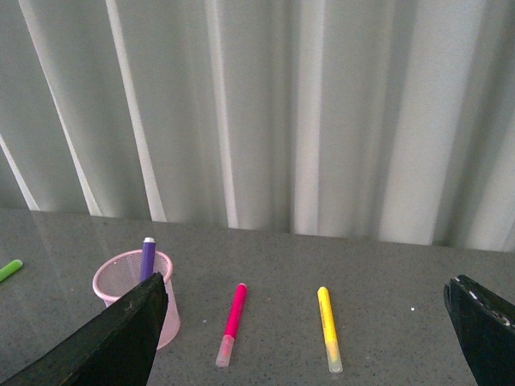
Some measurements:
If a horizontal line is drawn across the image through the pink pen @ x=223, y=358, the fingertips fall above it.
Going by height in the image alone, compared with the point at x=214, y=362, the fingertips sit higher.
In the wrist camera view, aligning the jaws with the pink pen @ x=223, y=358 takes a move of 0.068 metres left and 0.297 metres down.
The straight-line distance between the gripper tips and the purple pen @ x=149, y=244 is 0.370 metres.
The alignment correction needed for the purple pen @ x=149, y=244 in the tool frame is 0.165 metres left and 0.186 metres down.
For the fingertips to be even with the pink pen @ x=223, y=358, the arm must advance 0.192 metres.
